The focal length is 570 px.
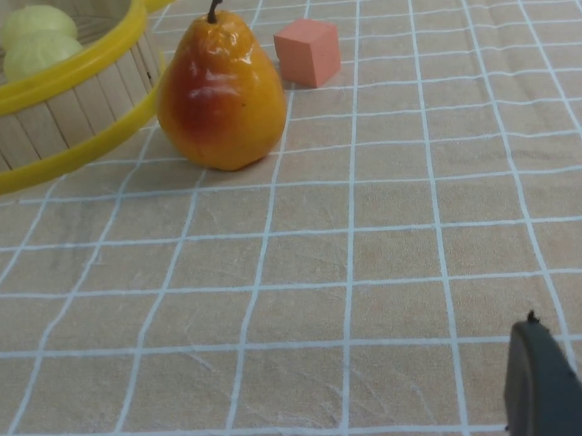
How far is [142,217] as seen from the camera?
0.352 m

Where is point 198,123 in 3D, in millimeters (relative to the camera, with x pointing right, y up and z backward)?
(-51, 53, -326)

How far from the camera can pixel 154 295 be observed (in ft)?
0.998

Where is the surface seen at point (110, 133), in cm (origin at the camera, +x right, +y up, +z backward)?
(-12.3, 5.8, -40.6)

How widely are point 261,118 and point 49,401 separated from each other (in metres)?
0.180

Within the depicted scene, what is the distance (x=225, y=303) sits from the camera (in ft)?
0.956

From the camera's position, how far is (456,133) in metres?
0.368

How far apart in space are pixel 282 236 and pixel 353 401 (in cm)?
11.1

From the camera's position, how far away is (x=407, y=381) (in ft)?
0.790

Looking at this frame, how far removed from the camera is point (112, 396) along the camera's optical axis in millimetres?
263

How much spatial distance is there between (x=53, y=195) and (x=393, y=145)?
0.221 meters

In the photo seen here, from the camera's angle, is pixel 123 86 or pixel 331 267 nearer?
pixel 331 267

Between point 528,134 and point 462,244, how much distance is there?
0.362 ft

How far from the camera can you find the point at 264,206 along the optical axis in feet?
1.125

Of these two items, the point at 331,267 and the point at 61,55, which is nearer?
the point at 331,267

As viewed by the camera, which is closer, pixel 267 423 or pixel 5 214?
pixel 267 423

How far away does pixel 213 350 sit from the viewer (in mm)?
271

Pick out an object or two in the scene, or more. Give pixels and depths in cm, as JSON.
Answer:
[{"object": "basket", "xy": [37, 85], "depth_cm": 35.5}]
